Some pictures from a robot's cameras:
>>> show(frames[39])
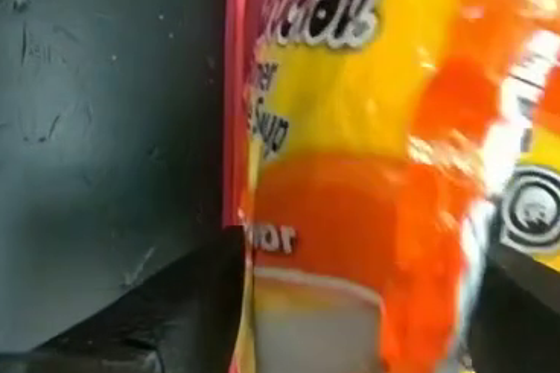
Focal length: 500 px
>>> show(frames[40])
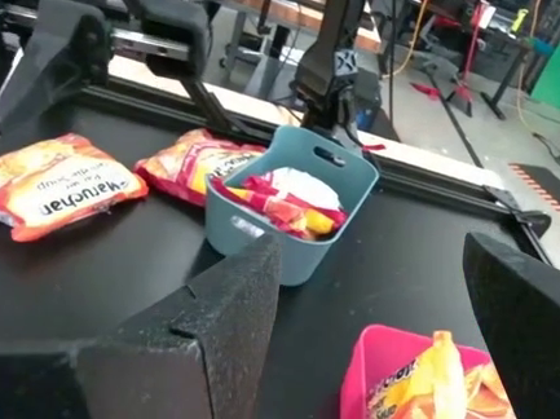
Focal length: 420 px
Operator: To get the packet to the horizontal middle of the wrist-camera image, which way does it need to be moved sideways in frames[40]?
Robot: Right
